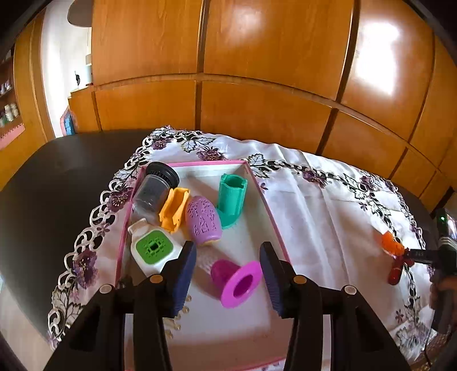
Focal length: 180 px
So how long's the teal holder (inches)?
2.9 inches
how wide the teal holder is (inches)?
1.3 inches
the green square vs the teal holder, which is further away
The teal holder
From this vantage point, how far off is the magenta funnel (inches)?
5.8 inches
